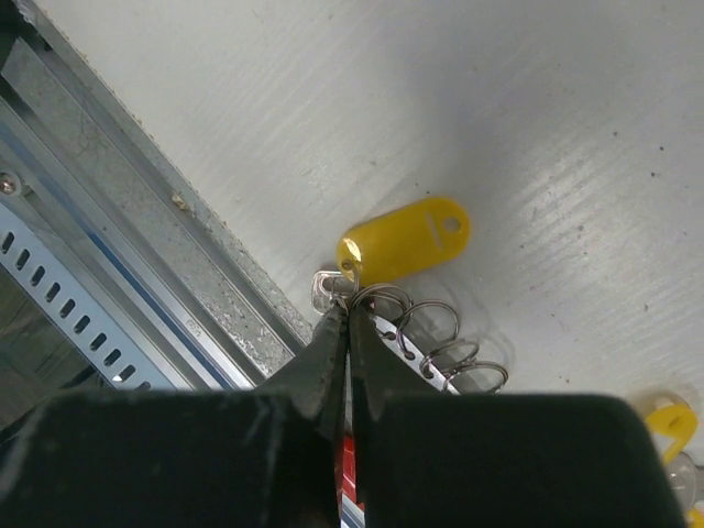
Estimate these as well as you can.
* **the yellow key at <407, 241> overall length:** 5 cm
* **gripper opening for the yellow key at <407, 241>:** 2 cm
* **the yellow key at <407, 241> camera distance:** 15 cm
